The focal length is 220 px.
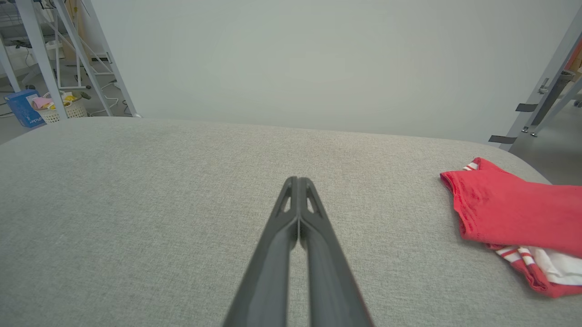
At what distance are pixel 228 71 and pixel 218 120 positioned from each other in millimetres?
175

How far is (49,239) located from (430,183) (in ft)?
1.570

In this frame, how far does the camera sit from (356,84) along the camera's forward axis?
0.578 metres

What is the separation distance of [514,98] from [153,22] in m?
0.951

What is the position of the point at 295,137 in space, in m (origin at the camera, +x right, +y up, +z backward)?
(0.011, 0.047, -0.428)

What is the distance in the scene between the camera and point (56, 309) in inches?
7.32

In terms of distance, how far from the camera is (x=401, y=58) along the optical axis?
521 millimetres

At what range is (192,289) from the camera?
0.653 feet

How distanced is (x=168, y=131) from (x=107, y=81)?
7.728 ft

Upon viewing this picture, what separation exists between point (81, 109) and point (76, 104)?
0.052m

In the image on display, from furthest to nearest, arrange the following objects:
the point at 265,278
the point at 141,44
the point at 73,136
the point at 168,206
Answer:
the point at 141,44 → the point at 73,136 → the point at 168,206 → the point at 265,278

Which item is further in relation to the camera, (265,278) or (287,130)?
(287,130)

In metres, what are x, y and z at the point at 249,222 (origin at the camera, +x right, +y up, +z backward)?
(-0.045, -0.069, -0.254)

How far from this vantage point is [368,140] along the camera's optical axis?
0.428 metres

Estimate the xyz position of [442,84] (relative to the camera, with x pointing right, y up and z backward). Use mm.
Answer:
(373, 192, -535)

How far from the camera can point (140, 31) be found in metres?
0.615

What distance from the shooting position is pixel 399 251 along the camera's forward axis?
0.741 feet

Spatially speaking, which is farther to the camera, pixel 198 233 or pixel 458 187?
pixel 458 187

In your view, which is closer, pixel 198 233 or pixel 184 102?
pixel 198 233

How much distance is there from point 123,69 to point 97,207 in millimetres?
637

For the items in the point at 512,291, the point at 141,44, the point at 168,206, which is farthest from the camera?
the point at 141,44

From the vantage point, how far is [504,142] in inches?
23.19

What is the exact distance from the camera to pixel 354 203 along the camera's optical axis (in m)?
0.278
